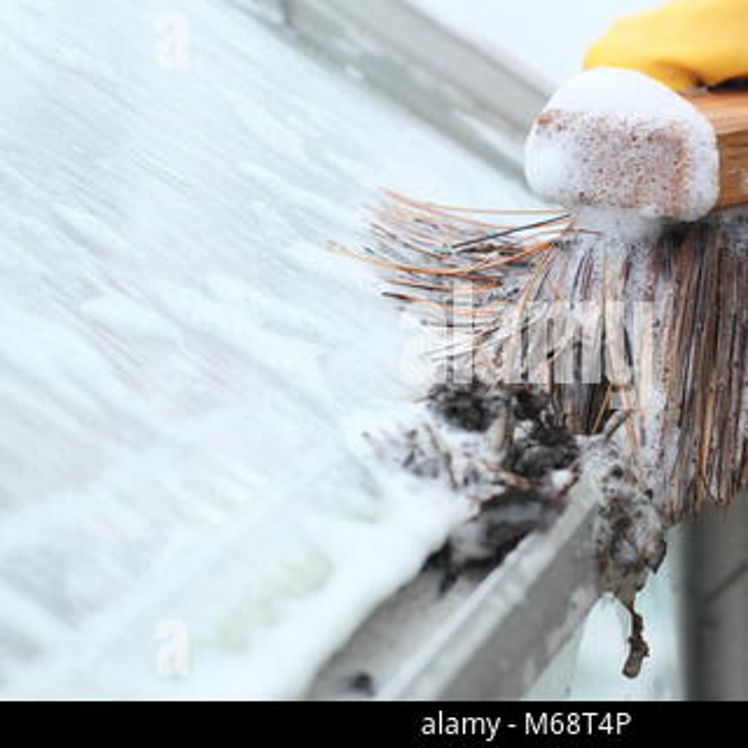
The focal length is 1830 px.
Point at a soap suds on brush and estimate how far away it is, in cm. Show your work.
Position in the image: (625, 148)
Edge pixels: (534, 127), (718, 171)
Size in the image = √((718 − 534)² + (171 − 127)²) = 189 px
Actual size ≈ 5.8 cm
Depth = focal length × actual size ÷ size in the image = 1830 × 5.8 ÷ 189 = 56.2 cm
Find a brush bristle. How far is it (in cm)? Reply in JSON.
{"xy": [711, 335], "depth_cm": 59.5}
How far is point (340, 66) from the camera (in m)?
0.736
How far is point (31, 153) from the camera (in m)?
0.543
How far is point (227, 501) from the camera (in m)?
0.457
